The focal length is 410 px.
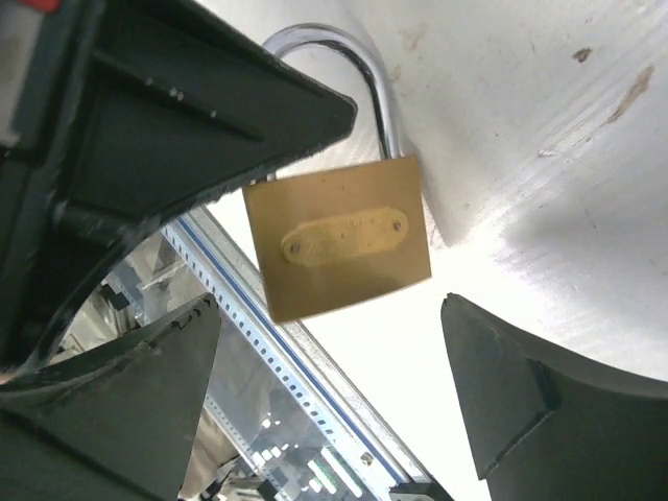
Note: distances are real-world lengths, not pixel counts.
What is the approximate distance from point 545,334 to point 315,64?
0.143 m

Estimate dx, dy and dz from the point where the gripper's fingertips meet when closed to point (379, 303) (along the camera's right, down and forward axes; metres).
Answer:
(0.025, 0.009, 0.072)

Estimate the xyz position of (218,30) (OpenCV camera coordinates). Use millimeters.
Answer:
(-32, -60, 109)

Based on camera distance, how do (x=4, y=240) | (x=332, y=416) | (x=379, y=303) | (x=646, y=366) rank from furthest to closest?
(x=332, y=416), (x=379, y=303), (x=646, y=366), (x=4, y=240)

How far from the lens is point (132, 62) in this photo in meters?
0.100

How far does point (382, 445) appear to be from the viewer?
1.032 feet

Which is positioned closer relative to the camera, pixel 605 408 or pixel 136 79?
pixel 605 408

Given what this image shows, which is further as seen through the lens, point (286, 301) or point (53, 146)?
point (286, 301)

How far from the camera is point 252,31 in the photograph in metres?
0.184

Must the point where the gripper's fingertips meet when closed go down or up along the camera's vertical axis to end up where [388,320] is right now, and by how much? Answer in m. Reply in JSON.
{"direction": "down", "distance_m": 0.019}

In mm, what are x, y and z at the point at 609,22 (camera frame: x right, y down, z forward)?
(68, -57, 100)

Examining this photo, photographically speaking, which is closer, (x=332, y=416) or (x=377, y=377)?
(x=377, y=377)

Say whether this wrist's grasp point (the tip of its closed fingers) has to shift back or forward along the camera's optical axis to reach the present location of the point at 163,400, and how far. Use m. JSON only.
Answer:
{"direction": "back", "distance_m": 0.050}

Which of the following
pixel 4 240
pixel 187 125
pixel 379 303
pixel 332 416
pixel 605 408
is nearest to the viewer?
pixel 605 408

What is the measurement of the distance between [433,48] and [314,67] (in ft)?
0.186

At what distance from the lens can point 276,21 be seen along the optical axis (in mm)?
171

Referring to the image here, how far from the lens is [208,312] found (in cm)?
13.3

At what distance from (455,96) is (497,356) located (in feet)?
0.281

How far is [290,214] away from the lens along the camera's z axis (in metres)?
0.136

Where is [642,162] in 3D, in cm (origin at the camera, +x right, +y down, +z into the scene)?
(8.3, -2.5, 10.9)

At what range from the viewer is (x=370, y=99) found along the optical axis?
15.9 centimetres

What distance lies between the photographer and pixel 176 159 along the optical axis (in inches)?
4.34

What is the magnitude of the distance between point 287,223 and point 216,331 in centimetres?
4.7

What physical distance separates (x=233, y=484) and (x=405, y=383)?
2.539 feet

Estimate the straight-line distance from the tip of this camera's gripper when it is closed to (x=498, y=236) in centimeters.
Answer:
6.6

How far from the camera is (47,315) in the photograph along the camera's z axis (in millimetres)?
94
